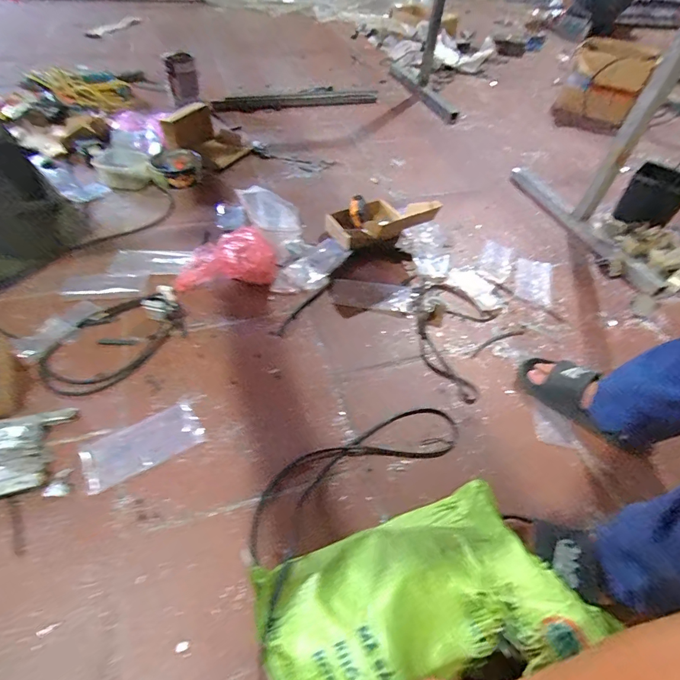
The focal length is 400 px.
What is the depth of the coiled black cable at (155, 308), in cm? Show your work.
Edge pixels: (42, 384), (182, 306)
Real size ≈ 33.5 cm
Size in the image = sqrt((182 - 42)^2 + (384 - 306)^2) = 160 px
Depth = focal length * real size / size in the image = 400 * 33.5 / 160 = 83.8 cm
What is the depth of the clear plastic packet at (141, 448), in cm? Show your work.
Edge pixels: (82, 474), (198, 417)
Real size ≈ 22.8 cm
Size in the image = sqrt((198 - 82)^2 + (474 - 417)^2) = 129 px
Depth = focal length * real size / size in the image = 400 * 22.8 / 129 = 70.7 cm
